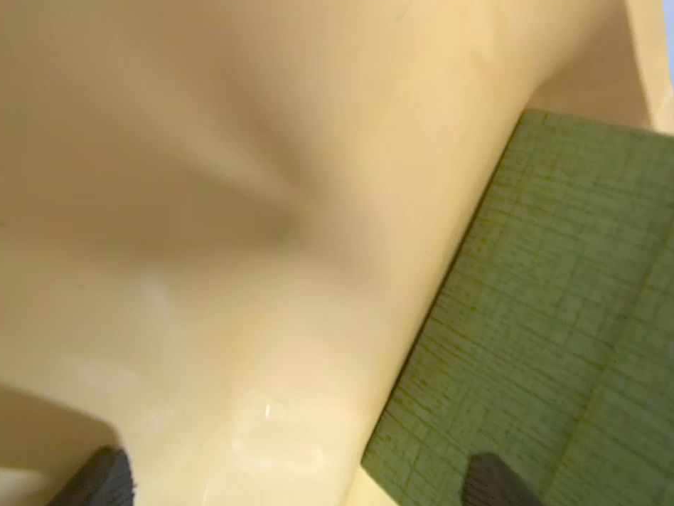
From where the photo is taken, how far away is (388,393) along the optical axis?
0.520ft

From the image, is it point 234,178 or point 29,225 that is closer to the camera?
point 29,225

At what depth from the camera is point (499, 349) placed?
138 millimetres

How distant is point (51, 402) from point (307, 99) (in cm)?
7.0

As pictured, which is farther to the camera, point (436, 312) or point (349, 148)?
point (436, 312)

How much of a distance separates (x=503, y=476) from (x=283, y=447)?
61mm

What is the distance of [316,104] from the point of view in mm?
95

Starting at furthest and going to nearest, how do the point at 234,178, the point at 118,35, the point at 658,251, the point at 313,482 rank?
the point at 313,482, the point at 658,251, the point at 234,178, the point at 118,35

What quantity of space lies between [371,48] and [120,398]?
0.083 metres

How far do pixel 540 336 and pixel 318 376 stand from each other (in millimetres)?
59

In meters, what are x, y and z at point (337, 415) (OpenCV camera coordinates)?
(-0.001, 0.043, 0.143)

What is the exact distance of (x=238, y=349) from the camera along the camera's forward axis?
106 millimetres

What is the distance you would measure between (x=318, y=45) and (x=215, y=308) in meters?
0.054

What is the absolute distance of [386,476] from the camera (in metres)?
0.154

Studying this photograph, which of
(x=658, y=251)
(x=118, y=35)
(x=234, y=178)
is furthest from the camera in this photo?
(x=658, y=251)

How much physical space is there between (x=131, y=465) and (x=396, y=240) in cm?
8.0

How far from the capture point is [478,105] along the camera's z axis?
13.4cm

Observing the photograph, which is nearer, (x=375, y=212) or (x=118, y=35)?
(x=118, y=35)

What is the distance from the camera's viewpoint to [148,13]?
6.7 cm

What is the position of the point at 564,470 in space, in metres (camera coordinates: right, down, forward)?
(0.054, 0.048, 0.123)

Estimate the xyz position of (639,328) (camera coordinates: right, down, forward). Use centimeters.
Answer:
(7.0, 1.6, 11.8)

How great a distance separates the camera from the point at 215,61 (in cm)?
7.8

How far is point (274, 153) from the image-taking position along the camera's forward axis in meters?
0.093
